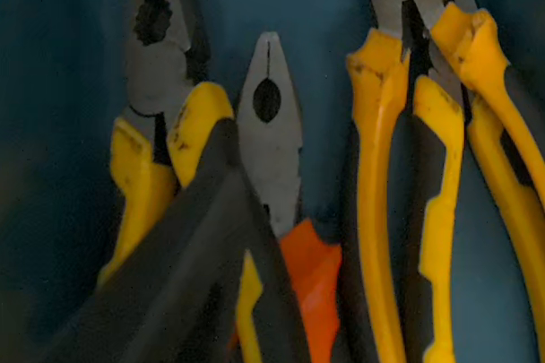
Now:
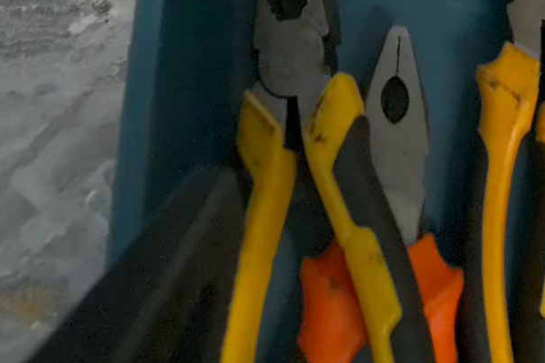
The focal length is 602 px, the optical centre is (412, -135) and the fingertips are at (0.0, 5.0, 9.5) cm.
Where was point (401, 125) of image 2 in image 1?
[273, 123]
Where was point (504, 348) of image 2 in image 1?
[386, 311]
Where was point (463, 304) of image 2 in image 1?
[343, 277]
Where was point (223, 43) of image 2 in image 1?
[94, 77]
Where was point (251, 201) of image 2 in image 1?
[124, 216]
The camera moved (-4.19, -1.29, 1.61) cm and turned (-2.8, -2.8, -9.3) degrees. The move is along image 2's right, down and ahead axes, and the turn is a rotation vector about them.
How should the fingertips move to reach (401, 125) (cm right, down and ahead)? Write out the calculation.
Match in image 1: (273, 123)
Lens distortion: small
Without the rotation = (273, 123) rotated by (2.8, 2.8, 9.3) degrees = (270, 64)
Disparity in x = 270 - 401 = -131 px
Pixels from centre = 270 - 412 = -142 px
Depth = (focal length * move right - pixels from centre * move ahead) / disparity = (602 * (-4.19) - (-142) * 1.61) / (-131) = (-2522.38 - (-228.62)) / (-131) = -2293.76 / (-131) = 17.5 cm
Right of the camera ≈ -0.3 cm
Down from the camera ≈ 7.1 cm
From the fingertips = (right, down, depth) - fingertips = (-0.3, 7.1, 17.5) - (0.0, 5.0, 9.5) = (-0.3, 2.1, 8.0) cm
Between the fingers? no
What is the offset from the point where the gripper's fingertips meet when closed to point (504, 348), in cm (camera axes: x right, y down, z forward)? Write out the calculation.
Match in image 1: (386, 311)
Lens distortion: small
Without the rotation = (386, 311) rotated by (2.8, 2.8, 9.3) degrees = (349, 258)
Disparity in x = 349 - 504 = -155 px
Pixels from centre = 349 - 412 = -63 px
Depth = (focal length * move right - pixels from centre * move ahead) / disparity = (602 * (-4.19) - (-63) * 1.61) / (-155) = (-2522.38 - (-101.43)) / (-155) = -2420.95 / (-155) = 15.6 cm
Right of the camera ≈ 2.4 cm
Down from the camera ≈ 11.7 cm
From the fingertips = (right, down, depth) - fingertips = (2.4, 11.7, 15.6) - (0.0, 5.0, 9.5) = (2.4, 6.7, 6.1) cm
Between the fingers? no
